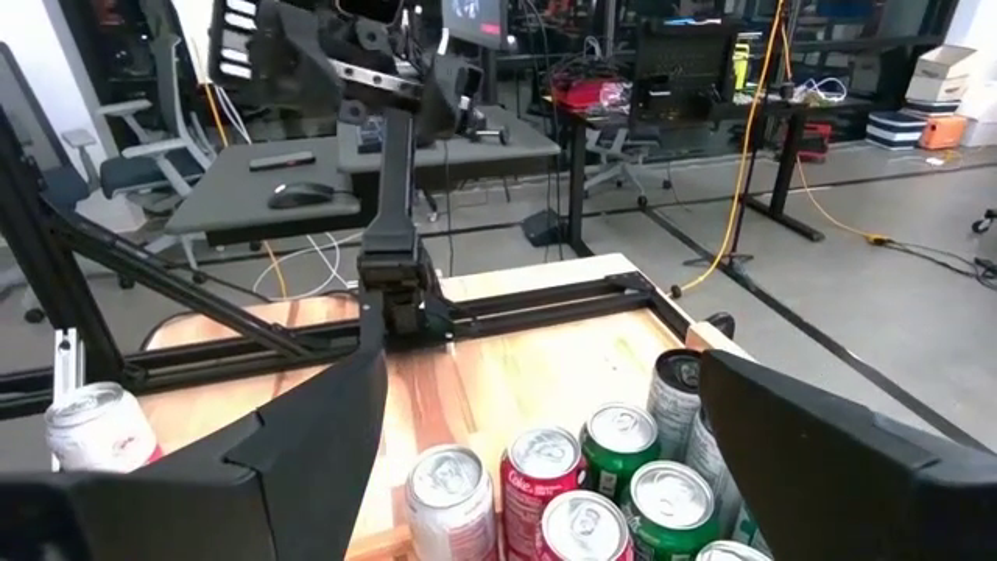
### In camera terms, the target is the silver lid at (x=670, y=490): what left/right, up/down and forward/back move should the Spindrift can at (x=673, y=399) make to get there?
left 1.6 cm, down 5.1 cm and back 4.4 cm

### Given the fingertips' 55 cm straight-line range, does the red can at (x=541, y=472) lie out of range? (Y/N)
N

